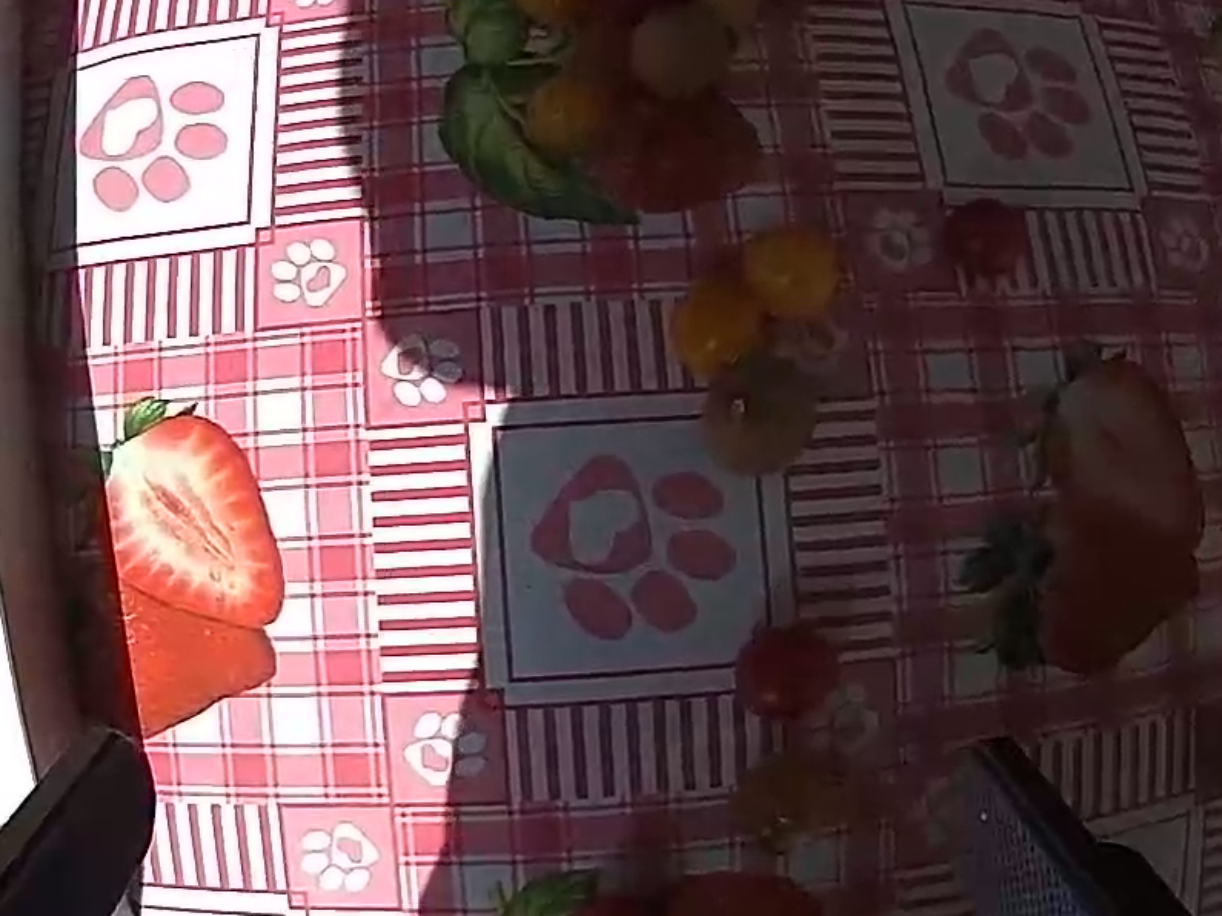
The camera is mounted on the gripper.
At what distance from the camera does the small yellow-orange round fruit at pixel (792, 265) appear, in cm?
22.6 cm

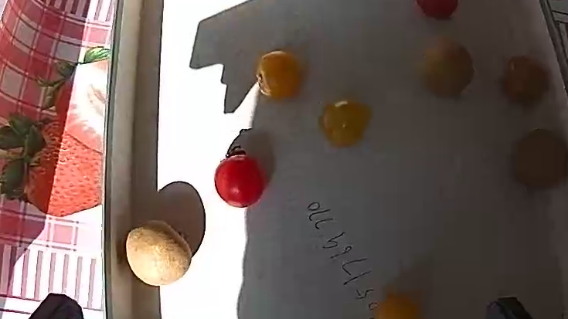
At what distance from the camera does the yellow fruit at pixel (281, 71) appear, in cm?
20.9 cm

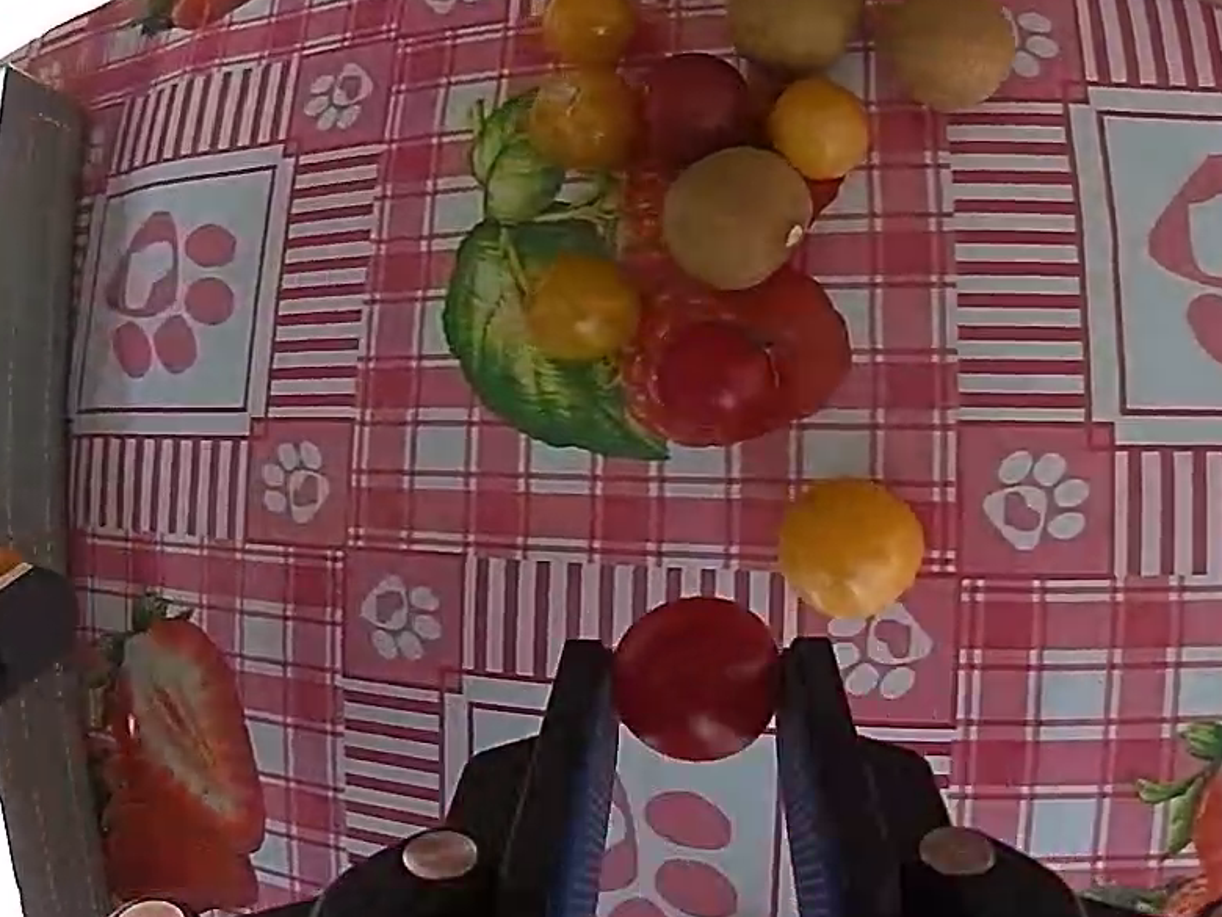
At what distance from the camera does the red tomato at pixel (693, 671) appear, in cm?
11.5 cm

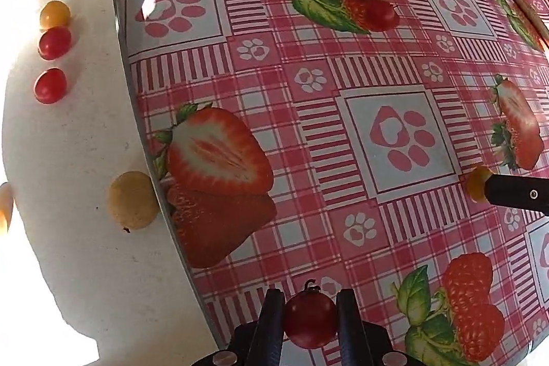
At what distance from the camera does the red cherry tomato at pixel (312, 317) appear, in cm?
11.1 cm

